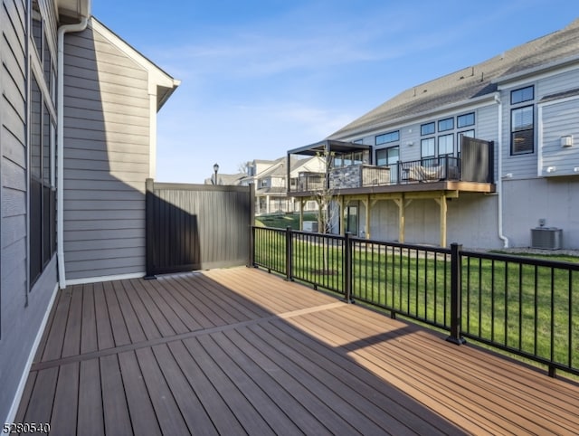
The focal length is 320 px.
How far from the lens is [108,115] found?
16.7ft

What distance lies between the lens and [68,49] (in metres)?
4.77

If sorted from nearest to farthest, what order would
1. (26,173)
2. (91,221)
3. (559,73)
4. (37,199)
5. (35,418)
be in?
(35,418) < (26,173) < (37,199) < (91,221) < (559,73)

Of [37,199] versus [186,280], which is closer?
[37,199]

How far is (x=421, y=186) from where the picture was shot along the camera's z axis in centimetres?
983

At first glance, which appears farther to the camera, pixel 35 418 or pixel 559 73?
pixel 559 73

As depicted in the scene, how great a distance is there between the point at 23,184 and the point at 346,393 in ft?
8.31

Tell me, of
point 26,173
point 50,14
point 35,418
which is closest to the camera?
point 35,418

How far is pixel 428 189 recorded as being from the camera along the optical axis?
9656 millimetres

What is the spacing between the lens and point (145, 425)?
1.73 meters

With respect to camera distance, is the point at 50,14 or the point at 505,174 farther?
the point at 505,174

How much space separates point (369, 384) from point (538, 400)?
101cm

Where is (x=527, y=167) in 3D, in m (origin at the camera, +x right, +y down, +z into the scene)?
(7.18, -1.51, 9.59)

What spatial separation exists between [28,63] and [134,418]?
98.0 inches

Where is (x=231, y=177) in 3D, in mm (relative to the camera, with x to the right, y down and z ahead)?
(-8021, -5534, 43781)

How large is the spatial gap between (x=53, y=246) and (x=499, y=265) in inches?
346

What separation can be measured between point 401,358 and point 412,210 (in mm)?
11072

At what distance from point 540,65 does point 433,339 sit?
33.2 ft

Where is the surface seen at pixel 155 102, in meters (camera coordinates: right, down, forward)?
(-2.33, -2.00, 5.52)

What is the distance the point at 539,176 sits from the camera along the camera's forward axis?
921 cm

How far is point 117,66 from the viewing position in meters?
5.14

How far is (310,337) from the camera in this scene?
115 inches

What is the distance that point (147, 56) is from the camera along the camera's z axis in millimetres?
5301
